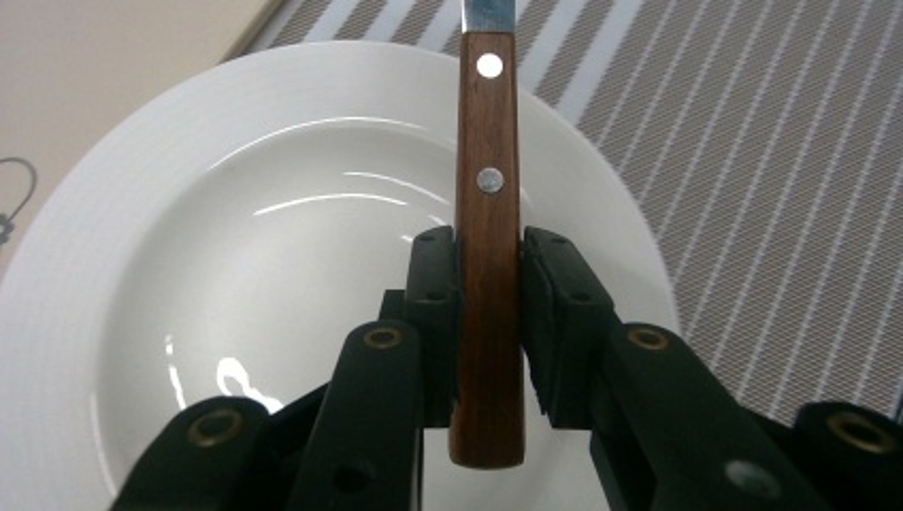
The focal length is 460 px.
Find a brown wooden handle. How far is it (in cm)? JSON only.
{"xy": [486, 420], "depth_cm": 8.9}
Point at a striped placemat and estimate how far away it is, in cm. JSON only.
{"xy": [729, 96], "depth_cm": 19.8}
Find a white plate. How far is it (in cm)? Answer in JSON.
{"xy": [211, 254], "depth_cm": 16.8}
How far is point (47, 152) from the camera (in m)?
0.186
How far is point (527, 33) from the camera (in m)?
0.202
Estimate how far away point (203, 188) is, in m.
0.161
